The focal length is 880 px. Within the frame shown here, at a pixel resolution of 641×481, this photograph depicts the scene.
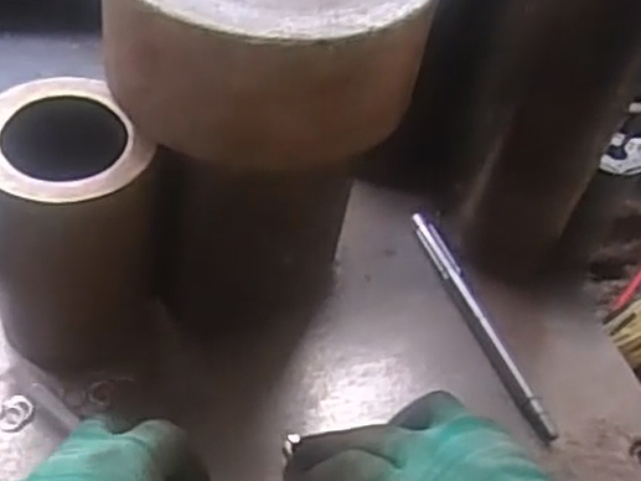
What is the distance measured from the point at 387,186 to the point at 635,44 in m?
0.18

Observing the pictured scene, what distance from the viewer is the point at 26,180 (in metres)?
0.38

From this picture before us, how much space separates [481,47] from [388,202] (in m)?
0.11

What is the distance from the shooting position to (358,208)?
0.58m

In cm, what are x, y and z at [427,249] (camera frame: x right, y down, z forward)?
(6.5, 0.6, 56.4)

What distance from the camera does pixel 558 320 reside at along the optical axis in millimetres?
549

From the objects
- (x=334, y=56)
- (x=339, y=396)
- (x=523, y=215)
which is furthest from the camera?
(x=523, y=215)

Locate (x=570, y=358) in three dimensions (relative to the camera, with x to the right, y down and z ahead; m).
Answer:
(0.143, 0.068, 0.533)

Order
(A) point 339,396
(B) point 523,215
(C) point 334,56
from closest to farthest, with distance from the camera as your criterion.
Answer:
(C) point 334,56, (A) point 339,396, (B) point 523,215

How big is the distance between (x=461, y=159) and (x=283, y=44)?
27.1cm

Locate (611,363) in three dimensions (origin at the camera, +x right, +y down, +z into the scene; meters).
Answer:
(0.166, 0.071, 0.536)

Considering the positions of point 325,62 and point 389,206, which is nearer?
point 325,62

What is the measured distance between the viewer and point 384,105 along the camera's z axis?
1.267 ft

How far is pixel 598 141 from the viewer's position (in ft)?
1.64

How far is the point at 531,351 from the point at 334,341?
0.377 feet

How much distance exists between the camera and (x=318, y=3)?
1.145ft

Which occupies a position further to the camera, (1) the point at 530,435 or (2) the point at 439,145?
(2) the point at 439,145

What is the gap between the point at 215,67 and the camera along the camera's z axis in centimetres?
33.4

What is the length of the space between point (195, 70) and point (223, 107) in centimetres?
1.9

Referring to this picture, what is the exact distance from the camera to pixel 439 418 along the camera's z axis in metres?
0.42

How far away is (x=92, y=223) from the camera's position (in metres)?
0.43

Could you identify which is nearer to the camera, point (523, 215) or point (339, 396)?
point (339, 396)

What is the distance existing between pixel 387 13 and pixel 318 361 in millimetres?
219
